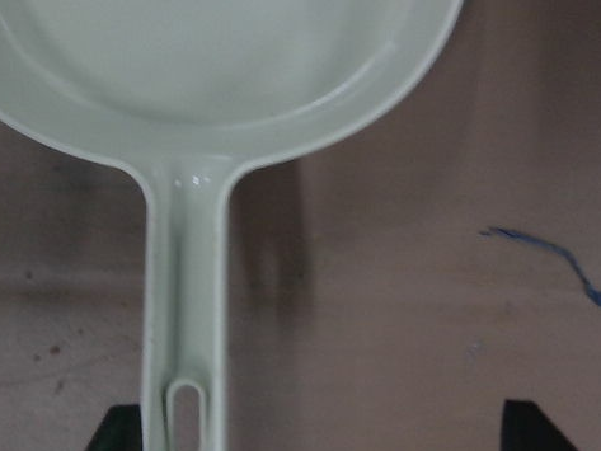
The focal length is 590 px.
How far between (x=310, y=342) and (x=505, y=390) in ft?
0.348

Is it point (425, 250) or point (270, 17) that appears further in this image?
point (425, 250)

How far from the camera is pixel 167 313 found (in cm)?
22.6

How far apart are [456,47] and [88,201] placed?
0.631 ft

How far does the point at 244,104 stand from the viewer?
278 millimetres

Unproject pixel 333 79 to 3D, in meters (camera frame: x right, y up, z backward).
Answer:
(0.016, 0.069, -0.277)

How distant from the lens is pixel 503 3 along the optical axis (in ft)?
0.917

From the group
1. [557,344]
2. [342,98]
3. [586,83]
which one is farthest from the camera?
[557,344]

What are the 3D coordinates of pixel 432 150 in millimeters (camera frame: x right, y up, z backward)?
(64, 37, -291)

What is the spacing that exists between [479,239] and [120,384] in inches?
7.77

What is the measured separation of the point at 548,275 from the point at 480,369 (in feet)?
0.195

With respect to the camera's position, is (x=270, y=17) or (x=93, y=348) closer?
(x=270, y=17)

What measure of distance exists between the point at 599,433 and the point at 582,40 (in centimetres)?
20.6

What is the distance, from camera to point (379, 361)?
31.0cm

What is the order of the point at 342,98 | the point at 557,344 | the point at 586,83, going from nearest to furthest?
1. the point at 342,98
2. the point at 586,83
3. the point at 557,344

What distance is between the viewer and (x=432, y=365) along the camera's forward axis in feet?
1.026

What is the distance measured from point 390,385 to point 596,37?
0.656 feet

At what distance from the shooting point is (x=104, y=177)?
283mm

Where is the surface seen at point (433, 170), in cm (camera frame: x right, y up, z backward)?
(6.5, 2.7, -29.3)

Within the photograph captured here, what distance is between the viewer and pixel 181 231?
0.743ft

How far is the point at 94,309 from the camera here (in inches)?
11.63

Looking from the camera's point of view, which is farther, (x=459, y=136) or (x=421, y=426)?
(x=421, y=426)

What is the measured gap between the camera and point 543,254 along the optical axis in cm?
30.5
